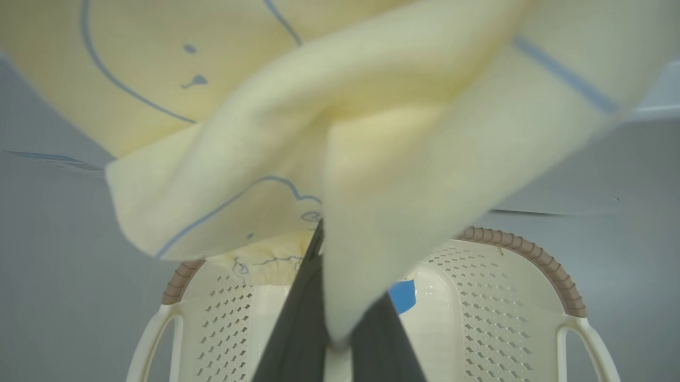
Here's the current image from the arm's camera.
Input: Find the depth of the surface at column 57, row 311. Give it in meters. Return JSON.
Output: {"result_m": 0.303}
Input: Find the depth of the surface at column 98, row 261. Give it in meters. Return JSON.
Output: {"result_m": 0.316}
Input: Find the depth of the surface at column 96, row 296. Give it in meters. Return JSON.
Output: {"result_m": 0.310}
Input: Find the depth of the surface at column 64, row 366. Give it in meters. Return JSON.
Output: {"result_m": 0.293}
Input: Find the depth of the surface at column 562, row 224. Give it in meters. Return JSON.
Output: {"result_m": 0.366}
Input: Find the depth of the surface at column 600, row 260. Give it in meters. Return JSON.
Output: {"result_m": 0.360}
